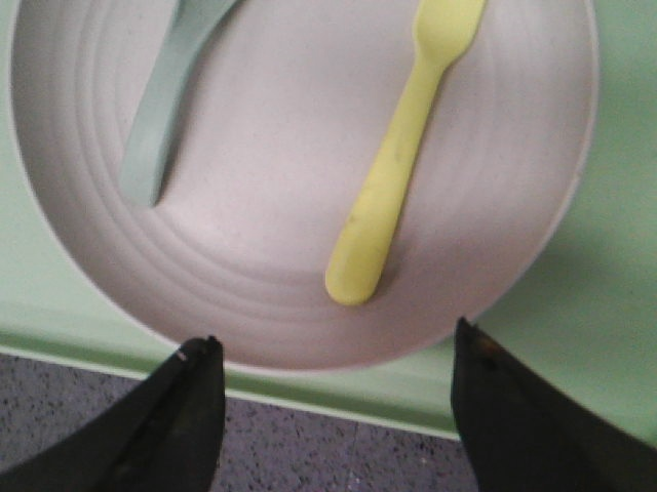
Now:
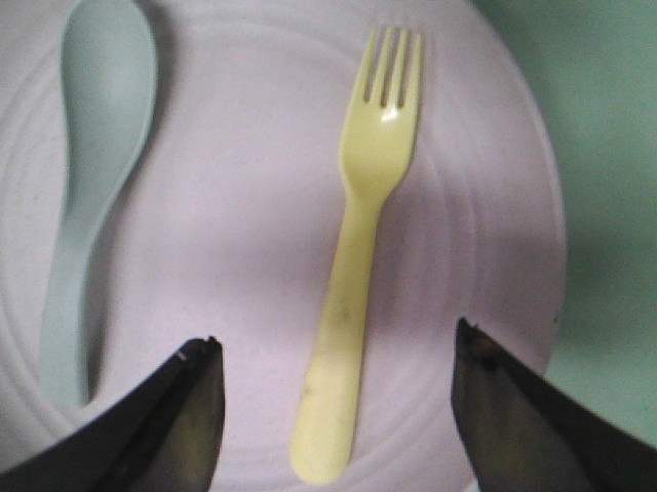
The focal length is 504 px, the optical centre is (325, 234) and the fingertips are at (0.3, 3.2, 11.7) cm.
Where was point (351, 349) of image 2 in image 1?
[396, 188]
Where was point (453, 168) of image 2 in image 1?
[506, 54]
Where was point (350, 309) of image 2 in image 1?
[401, 155]
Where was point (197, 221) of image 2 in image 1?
[279, 61]
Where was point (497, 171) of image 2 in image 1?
[544, 61]
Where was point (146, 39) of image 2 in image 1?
out of view
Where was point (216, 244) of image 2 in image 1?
[292, 83]
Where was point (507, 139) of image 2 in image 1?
[559, 33]
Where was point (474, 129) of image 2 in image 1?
[533, 19]
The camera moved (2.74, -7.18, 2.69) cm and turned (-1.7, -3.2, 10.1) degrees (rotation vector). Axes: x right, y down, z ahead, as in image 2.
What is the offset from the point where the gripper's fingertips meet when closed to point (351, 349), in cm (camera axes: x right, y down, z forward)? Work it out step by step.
In image 1: (396, 188)
Lens distortion: small
Without the rotation = (396, 188) rotated by (1.7, 3.2, -10.1) degrees = (414, 158)
Disparity in y = 158 - 349 = -191 px
Pixels from centre = 158 - 234 = -76 px
Depth = (focal length * move down - pixels from centre * move ahead) / disparity = (504 * (-7.18) - (-76) * 2.69) / (-191) = (-3618.72 - (-204.44)) / (-191) = -3414.28 / (-191) = 17.9 cm
Right of the camera = (x - centre x) * depth / focal length = (351 - 325) * 17.9 / 504 = 0.9 cm
Down from the camera = (y - centre y) * depth / focal length = (349 - 234) * 17.9 / 504 = 4.1 cm
Offset = (right, down, depth) - fingertips = (0.9, 4.1, 17.9) - (0.3, 3.2, 11.7) = (0.6, 0.9, 6.2) cm
Between the fingers? no
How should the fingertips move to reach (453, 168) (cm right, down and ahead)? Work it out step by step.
In image 1: (506, 54)
Lens distortion: small
Without the rotation = (506, 54) rotated by (1.7, 3.2, -10.1) degrees = (504, 1)
Disparity in y = 1 - 168 = -167 px
Pixels from centre = 1 - 234 = -233 px
Depth = (focal length * move down - pixels from centre * move ahead) / disparity = (504 * (-7.18) - (-233) * 2.69) / (-167) = (-3618.72 - (-626.77)) / (-167) = -2991.95 / (-167) = 17.9 cm
Right of the camera = (x - centre x) * depth / focal length = (453 - 325) * 17.9 / 504 = 4.5 cm
Down from the camera = (y - centre y) * depth / focal length = (168 - 234) * 17.9 / 504 = -2.3 cm
Offset = (right, down, depth) - fingertips = (4.5, -2.3, 17.9) - (0.3, 3.2, 11.7) = (4.2, -5.5, 6.2) cm
Between the fingers? no
